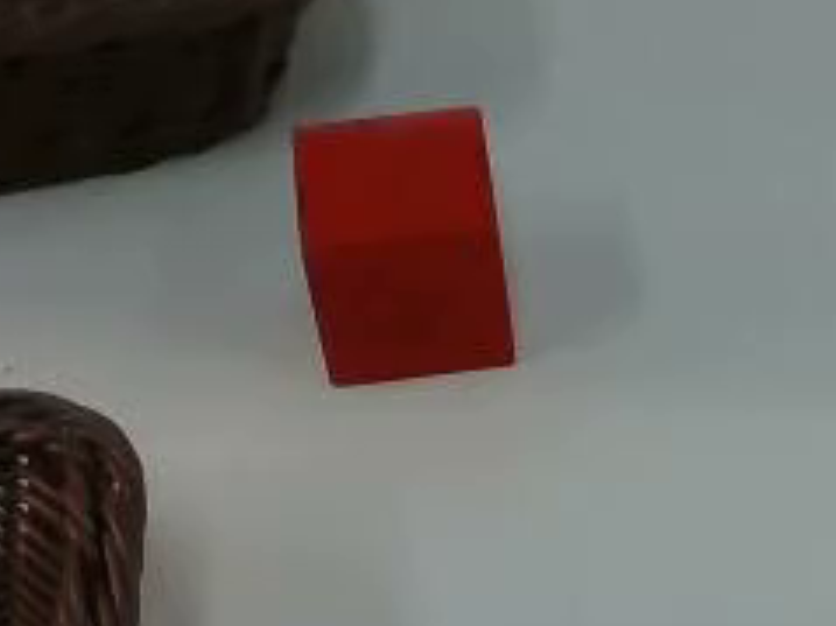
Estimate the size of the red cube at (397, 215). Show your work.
Actual span: about 6.6 cm
Edges: (384, 120), (420, 376)
Span in pixels = sqrt((420 - 384)^2 + (376 - 120)^2) = 259 px
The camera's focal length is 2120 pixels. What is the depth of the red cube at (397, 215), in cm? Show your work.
Depth = focal length * actual span / span in pixels = 2120 * 6.6 / 259 = 54.0 cm
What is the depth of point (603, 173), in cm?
60.9
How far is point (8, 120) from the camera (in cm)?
58.4
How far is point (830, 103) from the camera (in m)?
0.62
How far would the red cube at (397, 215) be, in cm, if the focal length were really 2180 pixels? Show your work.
Depth = focal length * actual span / span in pixels = 2180 * 6.6 / 259 = 55.6 cm
